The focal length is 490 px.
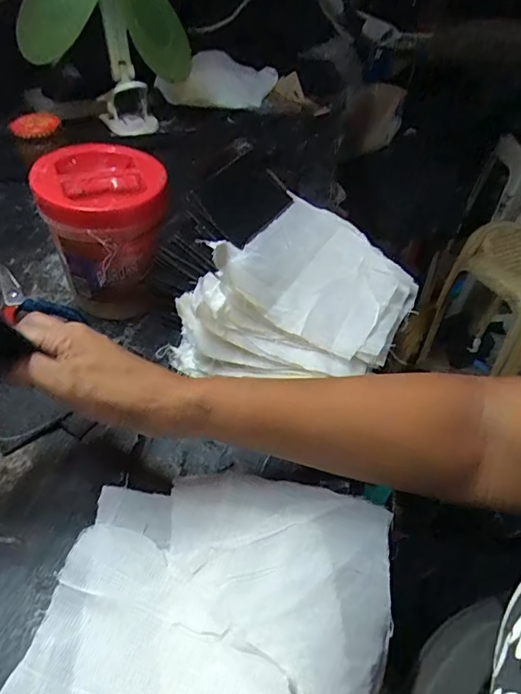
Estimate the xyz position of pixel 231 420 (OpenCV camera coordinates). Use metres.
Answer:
(-0.019, 0.048, 0.320)

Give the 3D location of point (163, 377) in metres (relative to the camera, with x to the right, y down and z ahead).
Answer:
(-0.060, 0.019, 0.308)

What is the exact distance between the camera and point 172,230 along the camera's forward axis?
43.9 cm

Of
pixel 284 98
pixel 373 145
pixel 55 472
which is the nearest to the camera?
pixel 55 472

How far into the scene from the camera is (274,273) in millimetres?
459

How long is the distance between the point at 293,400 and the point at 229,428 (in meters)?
0.05

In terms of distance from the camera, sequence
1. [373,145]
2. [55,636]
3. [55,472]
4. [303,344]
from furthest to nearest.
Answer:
[373,145]
[303,344]
[55,472]
[55,636]

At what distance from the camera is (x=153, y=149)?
80.4cm

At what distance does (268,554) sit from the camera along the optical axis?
0.34 meters

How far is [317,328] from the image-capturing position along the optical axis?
466mm

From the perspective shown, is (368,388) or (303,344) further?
(303,344)

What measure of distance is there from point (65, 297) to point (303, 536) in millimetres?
362

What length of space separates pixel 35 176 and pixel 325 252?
283 mm

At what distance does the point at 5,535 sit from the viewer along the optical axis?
350mm

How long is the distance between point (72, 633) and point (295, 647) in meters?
0.14

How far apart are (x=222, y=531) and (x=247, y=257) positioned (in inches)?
9.09

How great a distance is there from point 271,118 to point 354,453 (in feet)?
2.42

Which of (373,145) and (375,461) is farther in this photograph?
(373,145)

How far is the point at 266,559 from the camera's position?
1.098 feet

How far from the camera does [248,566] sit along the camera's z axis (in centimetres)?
33.1

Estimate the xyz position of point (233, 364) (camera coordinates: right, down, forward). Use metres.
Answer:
(-0.025, 0.016, 0.453)

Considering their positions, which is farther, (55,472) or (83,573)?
(55,472)

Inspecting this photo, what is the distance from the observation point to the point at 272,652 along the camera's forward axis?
29.1cm
